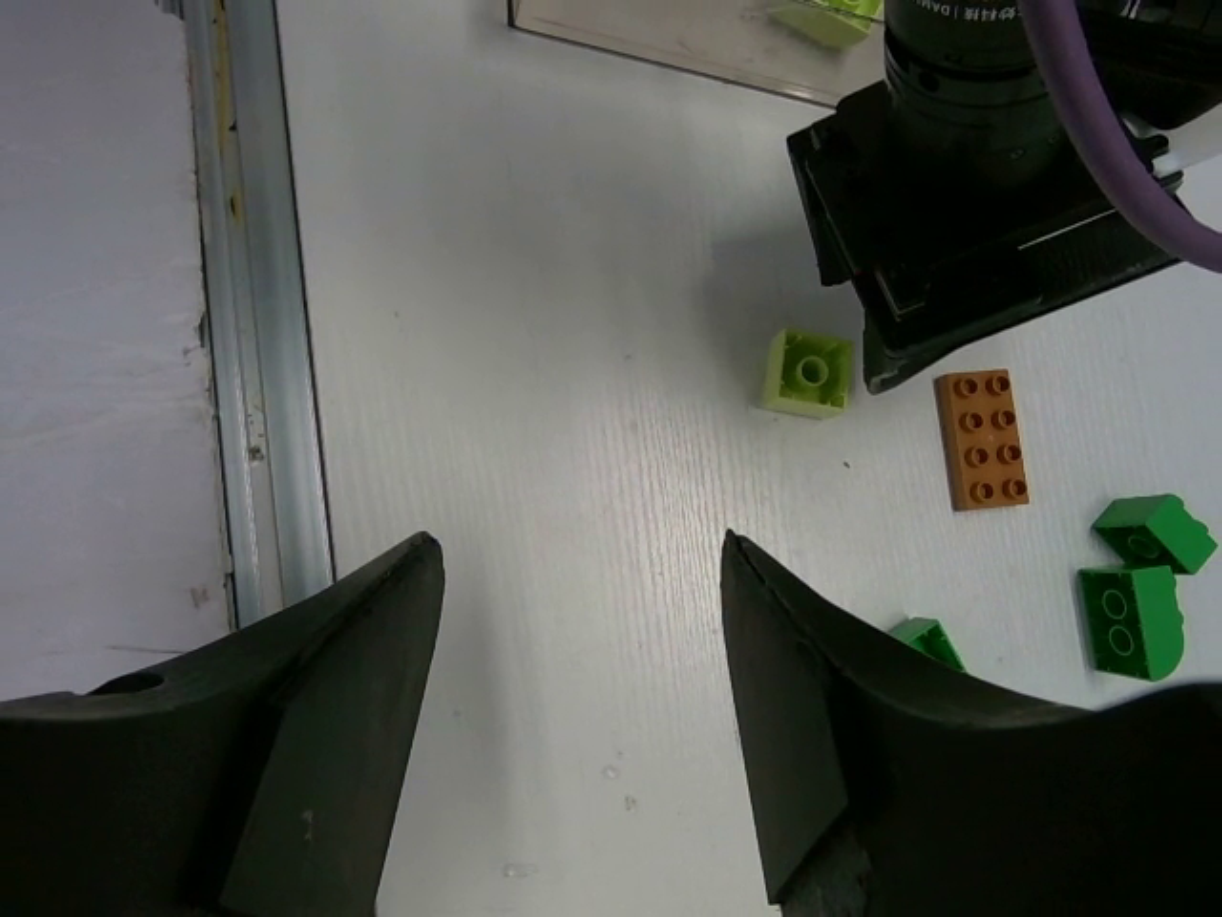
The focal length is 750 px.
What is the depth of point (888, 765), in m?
0.062
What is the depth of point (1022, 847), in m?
0.048
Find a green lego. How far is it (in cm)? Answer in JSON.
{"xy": [1148, 530], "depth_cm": 32.7}
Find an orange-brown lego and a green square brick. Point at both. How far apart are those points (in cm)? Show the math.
Orange-brown lego: at (978, 411), depth ≈ 34.1 cm
Green square brick: at (808, 377), depth ≈ 33.0 cm
Difference across the image ≈ 8.2 cm
Depth difference = 34.1 − 33.0 = 1.1 cm
Distance = √(difference across the image² + depth difference²) = √(8.2² + 1.1²) = 8.3 cm
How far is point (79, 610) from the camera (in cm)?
28.9
